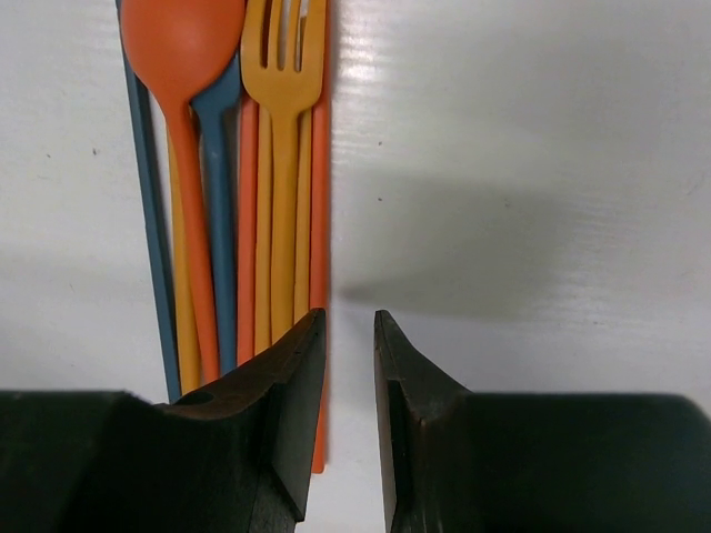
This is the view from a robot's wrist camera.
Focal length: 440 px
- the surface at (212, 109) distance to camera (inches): 5.1
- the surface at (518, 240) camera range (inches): 5.7
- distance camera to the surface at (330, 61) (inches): 5.1
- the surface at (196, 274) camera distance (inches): 6.2
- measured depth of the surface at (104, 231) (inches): 6.4
